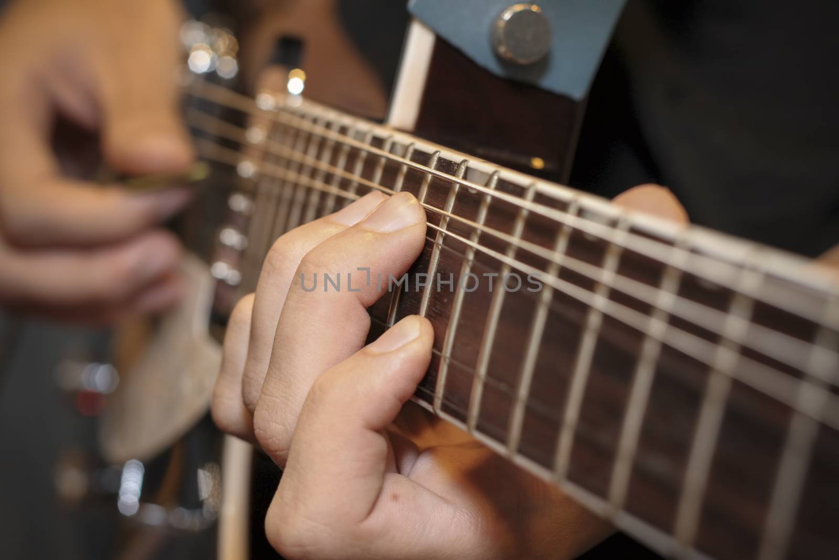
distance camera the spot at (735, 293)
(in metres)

approx. 0.131 m

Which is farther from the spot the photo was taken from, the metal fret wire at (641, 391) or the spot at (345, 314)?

the spot at (345, 314)

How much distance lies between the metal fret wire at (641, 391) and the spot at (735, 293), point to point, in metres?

approx. 0.023 m

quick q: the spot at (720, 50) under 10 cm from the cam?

no

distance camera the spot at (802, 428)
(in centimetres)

approx. 12.5 cm

